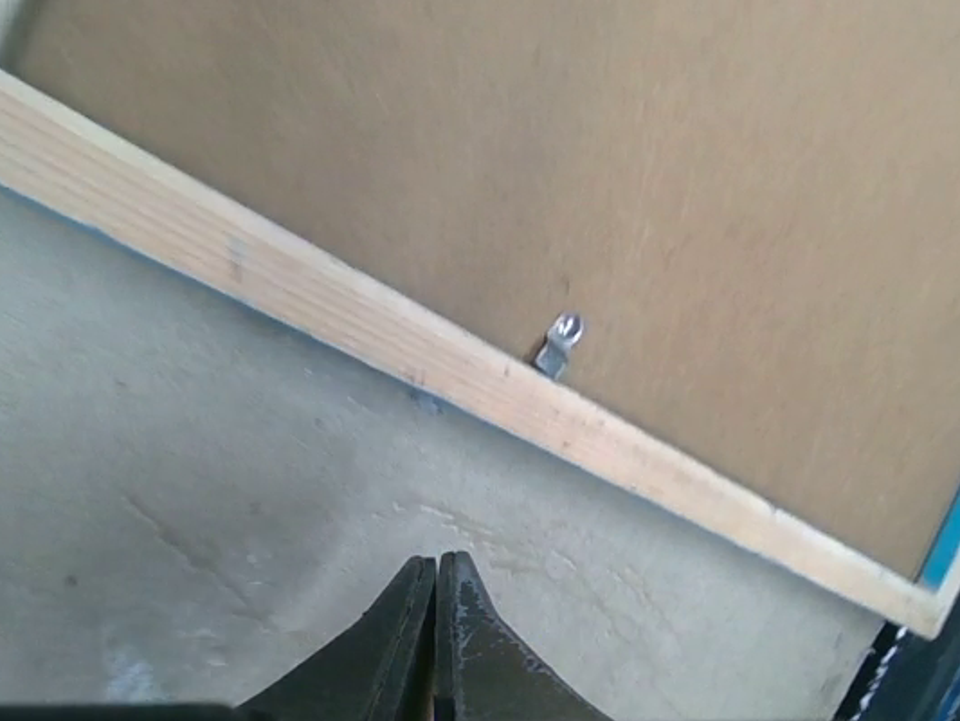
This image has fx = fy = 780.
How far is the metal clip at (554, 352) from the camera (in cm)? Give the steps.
Real size ≈ 1.5 cm
Edge pixels: (544, 374), (573, 314)
Apparent size = sqrt((573 - 544)^2 + (374 - 314)^2) = 67 px
Depth = focal length * real size / apparent size = 780 * 1.5 / 67 = 17.5 cm
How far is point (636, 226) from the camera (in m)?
0.178
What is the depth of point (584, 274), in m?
0.175
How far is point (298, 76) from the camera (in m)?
0.134
